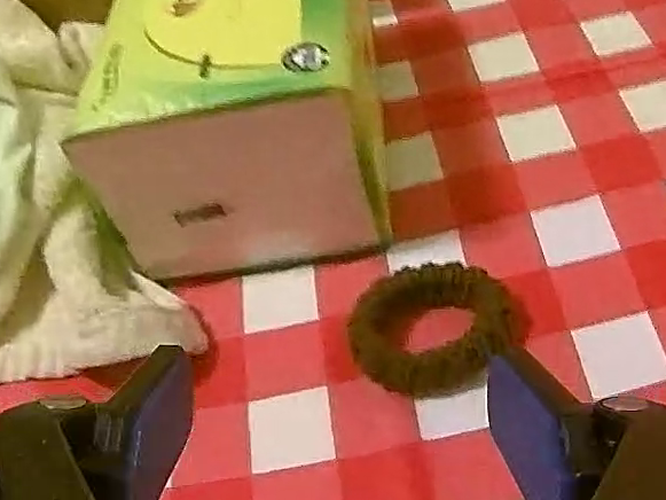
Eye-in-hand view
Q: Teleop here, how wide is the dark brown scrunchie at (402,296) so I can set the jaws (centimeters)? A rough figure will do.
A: That'd be about 5 centimeters.
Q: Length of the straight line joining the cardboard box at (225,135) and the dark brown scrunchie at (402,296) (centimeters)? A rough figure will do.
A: Close to 8 centimeters.
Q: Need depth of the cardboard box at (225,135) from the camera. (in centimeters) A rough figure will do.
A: Roughly 27 centimeters.
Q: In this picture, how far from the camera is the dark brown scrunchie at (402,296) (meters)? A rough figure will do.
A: Approximately 0.29 meters.
